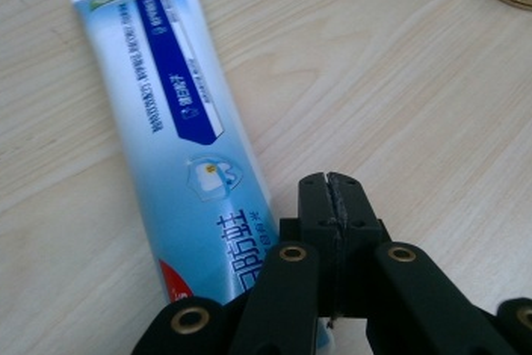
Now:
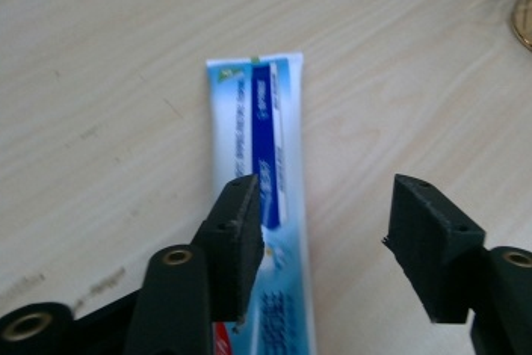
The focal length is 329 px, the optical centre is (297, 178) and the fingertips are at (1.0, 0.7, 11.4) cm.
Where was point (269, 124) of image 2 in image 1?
[171, 37]
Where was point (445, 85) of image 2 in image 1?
[396, 24]
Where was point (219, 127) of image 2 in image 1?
[105, 54]
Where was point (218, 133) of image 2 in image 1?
[105, 60]
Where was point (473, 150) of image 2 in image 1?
[427, 93]
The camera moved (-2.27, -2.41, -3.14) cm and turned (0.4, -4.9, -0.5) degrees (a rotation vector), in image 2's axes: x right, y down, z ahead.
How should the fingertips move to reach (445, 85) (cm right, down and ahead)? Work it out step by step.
Match in image 1: (396, 24)
Lens distortion: small
With the camera's turn undone = (396, 24) rotated by (-0.4, 4.9, 0.5) degrees = (429, 23)
Parallax in y = 23 - 85 = -62 px
Pixels from centre = 23 - 178 = -155 px
Depth = (focal length × move down - pixels from centre × move ahead) / parallax = (329 × (-2.41) - (-155) × (-3.14)) / (-62) = (-792.89 - 486.7) / (-62) = -1279.59 / (-62) = 20.6 cm
Right of the camera = (x - centre x) × depth / focal length = (445 - 297) × 20.6 / 329 = 9.3 cm
Down from the camera = (y - centre y) × depth / focal length = (85 - 178) × 20.6 / 329 = -5.8 cm
Offset = (right, down, depth) - fingertips = (9.3, -5.8, 20.6) - (1.0, 0.7, 11.4) = (8.3, -6.5, 9.2) cm
Is that point where the fingertips would close? no
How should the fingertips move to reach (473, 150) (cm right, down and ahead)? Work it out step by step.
Match in image 1: (427, 93)
Lens distortion: small
With the camera's turn undone = (427, 93) rotated by (-0.4, 4.9, 0.5) degrees = (461, 93)
Parallax in y = 93 - 150 = -57 px
Pixels from centre = 93 - 178 = -85 px
Depth = (focal length × move down - pixels from centre × move ahead) / parallax = (329 × (-2.41) - (-85) × (-3.14)) / (-57) = (-792.89 - 266.9) / (-57) = -1059.79 / (-57) = 18.6 cm
Right of the camera = (x - centre x) × depth / focal length = (473 - 297) × 18.6 / 329 = 10.0 cm
Down from the camera = (y - centre y) × depth / focal length = (150 - 178) × 18.6 / 329 = -1.6 cm
Offset = (right, down, depth) - fingertips = (10.0, -1.6, 18.6) - (1.0, 0.7, 11.4) = (9.0, -2.3, 7.2) cm
Is that point where the fingertips would close? no
